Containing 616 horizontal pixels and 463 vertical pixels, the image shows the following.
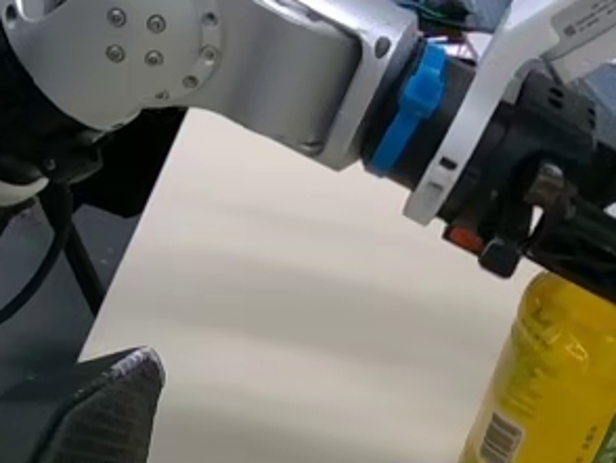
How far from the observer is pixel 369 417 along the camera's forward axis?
1.426ft

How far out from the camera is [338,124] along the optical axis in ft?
0.959

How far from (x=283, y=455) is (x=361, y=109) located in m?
0.197

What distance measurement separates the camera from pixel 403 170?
0.975 ft

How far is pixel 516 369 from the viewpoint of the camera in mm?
336

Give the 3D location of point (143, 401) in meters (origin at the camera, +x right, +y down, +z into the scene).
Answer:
(-0.019, 0.020, 0.098)

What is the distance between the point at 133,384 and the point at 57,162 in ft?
0.811

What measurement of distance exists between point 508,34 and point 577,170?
0.058 meters

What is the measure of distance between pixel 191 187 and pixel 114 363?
0.508m

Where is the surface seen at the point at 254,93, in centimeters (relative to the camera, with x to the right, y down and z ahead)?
(-1.8, -4.7, 29.3)

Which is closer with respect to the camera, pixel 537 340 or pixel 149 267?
pixel 537 340

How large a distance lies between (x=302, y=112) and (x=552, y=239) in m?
0.098

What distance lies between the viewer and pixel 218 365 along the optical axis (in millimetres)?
450

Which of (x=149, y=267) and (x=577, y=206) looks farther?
(x=149, y=267)

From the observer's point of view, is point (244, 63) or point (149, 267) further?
point (149, 267)

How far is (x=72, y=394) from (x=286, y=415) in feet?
1.173

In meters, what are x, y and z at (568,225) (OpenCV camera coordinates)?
(0.089, -0.002, 0.276)

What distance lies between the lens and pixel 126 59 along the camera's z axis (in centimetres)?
28.2

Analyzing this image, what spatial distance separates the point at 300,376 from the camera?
45.3 centimetres

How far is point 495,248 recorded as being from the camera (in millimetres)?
295

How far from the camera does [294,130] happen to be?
0.300 meters
